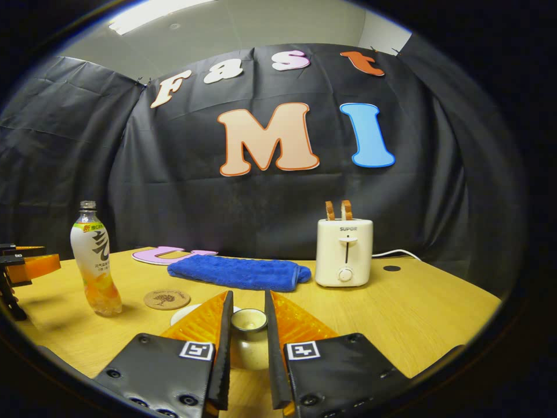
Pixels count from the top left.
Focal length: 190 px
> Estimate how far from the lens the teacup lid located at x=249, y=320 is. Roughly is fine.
I'd estimate 11 cm.
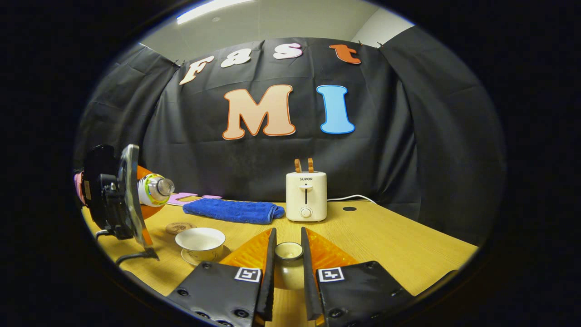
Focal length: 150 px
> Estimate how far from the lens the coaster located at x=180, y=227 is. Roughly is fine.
I'd estimate 29 cm.
